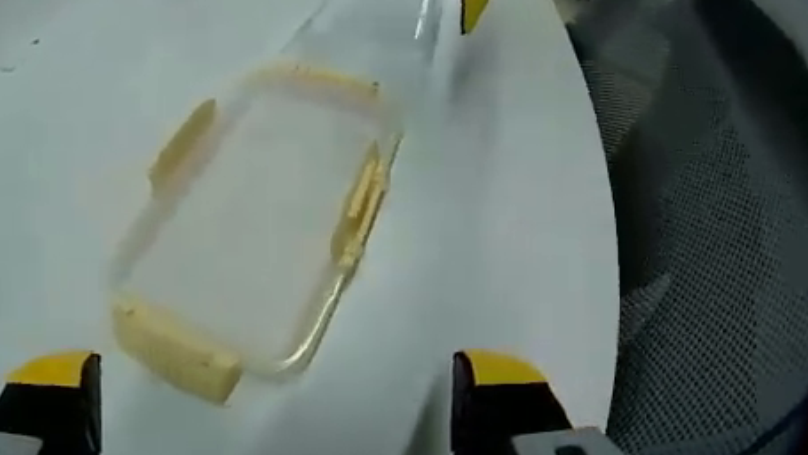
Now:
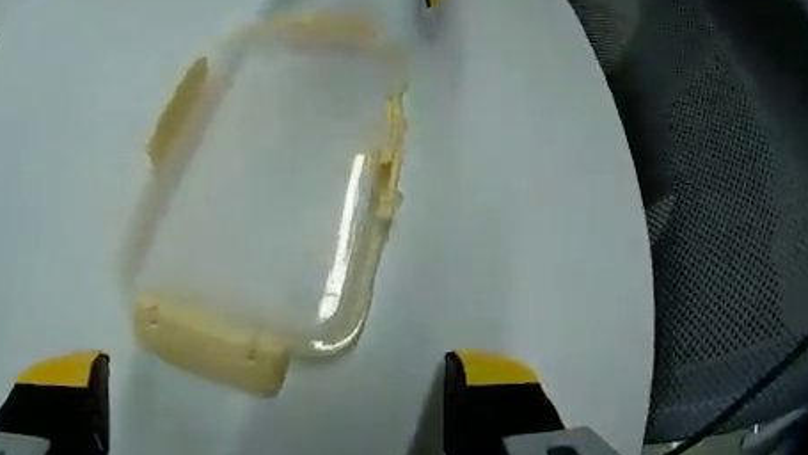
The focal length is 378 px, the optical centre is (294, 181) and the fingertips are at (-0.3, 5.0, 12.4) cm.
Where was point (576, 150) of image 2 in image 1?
[556, 216]
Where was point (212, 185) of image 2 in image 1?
[202, 215]
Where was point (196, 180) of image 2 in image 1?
[189, 208]
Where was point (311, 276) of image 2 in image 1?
[274, 305]
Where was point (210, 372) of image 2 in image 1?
[171, 374]
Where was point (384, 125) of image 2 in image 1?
[362, 181]
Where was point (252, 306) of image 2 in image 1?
[219, 323]
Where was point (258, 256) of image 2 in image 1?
[231, 281]
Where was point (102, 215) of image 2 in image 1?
[103, 227]
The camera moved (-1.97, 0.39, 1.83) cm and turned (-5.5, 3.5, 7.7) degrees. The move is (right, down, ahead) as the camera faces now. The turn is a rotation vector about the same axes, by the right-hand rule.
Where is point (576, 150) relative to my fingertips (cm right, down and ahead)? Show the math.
Same point in image 1: (556, 216)
Lens distortion: too large to triangulate
Depth by eye ~ 16.2 cm
Right of the camera ~ 15.3 cm
Down from the camera ~ -1.7 cm
Offset = (right, down, depth) - fingertips = (15.3, -1.7, 16.2) - (-0.3, 5.0, 12.4) = (15.6, -6.7, 3.8) cm
Is that point where the fingertips would close? no
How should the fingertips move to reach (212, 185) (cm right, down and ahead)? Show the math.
Same point in image 1: (202, 215)
Lens distortion: small
Without the rotation = (202, 215) rotated by (5.5, -3.5, -7.7) degrees = (181, 193)
Parallax in x = 181 - 212 = -31 px
Pixels from centre = 181 - 294 = -113 px
Depth = (focal length * move right - pixels from centre * move ahead) / parallax = (378 * (-1.97) - (-113) * 1.83) / (-31) = (-744.66 - (-206.79)) / (-31) = -537.87 / (-31) = 17.4 cm
Right of the camera = (x - centre x) * depth / focal length = (212 - 294) * 17.4 / 378 = -3.8 cm
Down from the camera = (y - centre y) * depth / focal length = (185 - 181) * 17.4 / 378 = 0.2 cm
Offset = (right, down, depth) - fingertips = (-3.8, 0.2, 17.4) - (-0.3, 5.0, 12.4) = (-3.5, -4.8, 5.0) cm
Is that point where the fingertips would close? no
